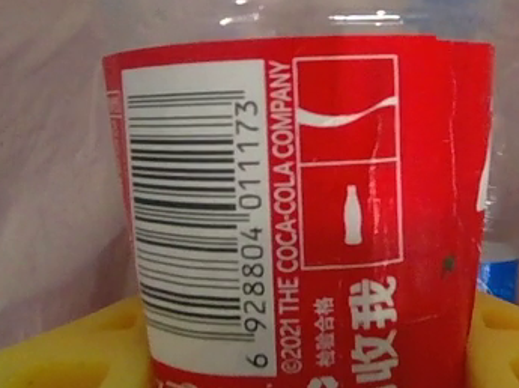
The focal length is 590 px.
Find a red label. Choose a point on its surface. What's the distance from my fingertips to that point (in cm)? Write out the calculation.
Where the fingertips would meet: at (307, 331), depth ≈ 9.3 cm
Red label: at (303, 172), depth ≈ 6.0 cm
Ahead = object depth - fingertip depth = 6.0 - 9.3 = -3.3 cm
Right of the fingertips ≈ -0.1 cm
Down from the fingertips ≈ -2.9 cm
Straight-line distance = √(ahead² + right² + down²) = √((-3.3)² + (-0.1)² + (-2.9)²) = 4.4 cm
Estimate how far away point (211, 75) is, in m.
0.061
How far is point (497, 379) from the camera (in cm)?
6.3
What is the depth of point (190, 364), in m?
0.064
